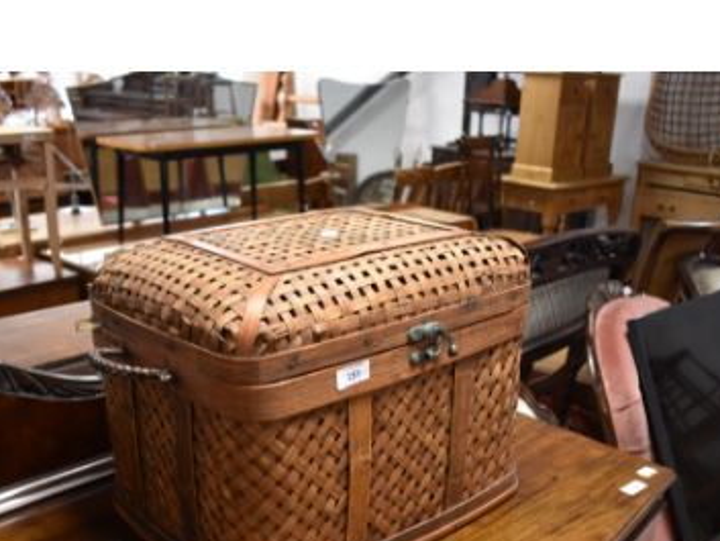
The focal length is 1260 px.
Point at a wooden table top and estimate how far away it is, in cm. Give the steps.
Position in the image: (202, 139)
Edges: (98, 143), (315, 133)
Apparent size = √((315 - 98)² + (143 - 133)²) = 217 px
Physical size ≈ 82.6 cm
Depth = focal length · physical size / apparent size = 1260 · 82.6 / 217 = 479.6 cm
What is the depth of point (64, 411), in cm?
226.7
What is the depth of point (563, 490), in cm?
234.1
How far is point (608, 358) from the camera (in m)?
2.806
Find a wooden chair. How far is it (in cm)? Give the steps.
Position in the image: (568, 305)
Edges: (541, 399), (592, 229)
Apparent size = √((592 - 541)² + (399 - 229)²) = 177 px
Physical size ≈ 43.6 cm
Depth = focal length · physical size / apparent size = 1260 · 43.6 / 177 = 310.4 cm
